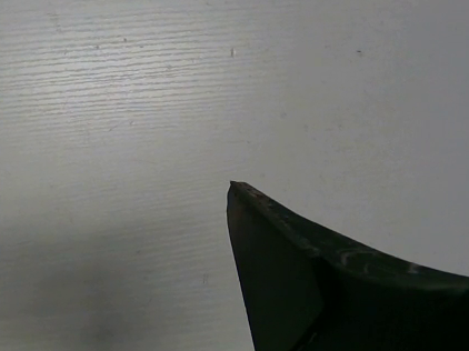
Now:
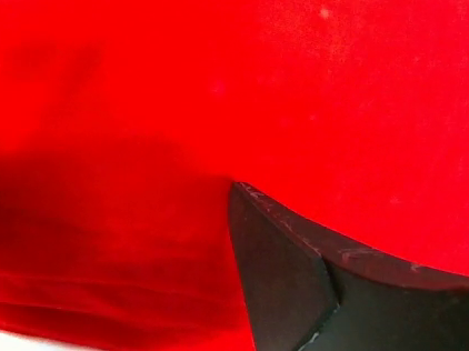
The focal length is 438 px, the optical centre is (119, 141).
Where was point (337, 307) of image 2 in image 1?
on the gripper
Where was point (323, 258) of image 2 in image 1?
on the gripper
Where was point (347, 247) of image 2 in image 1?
on the gripper
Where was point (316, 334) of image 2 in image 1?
on the gripper
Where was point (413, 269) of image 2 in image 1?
on the gripper
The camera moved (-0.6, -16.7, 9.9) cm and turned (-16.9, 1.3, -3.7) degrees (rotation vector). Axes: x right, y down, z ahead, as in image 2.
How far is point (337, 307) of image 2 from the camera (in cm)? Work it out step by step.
In image 1: it moves with the camera, so can't triangulate
Depth by eye ≈ 7.3 cm
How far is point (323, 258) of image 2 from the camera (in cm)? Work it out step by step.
In image 1: it moves with the camera, so can't triangulate
Depth by eye ≈ 8.1 cm
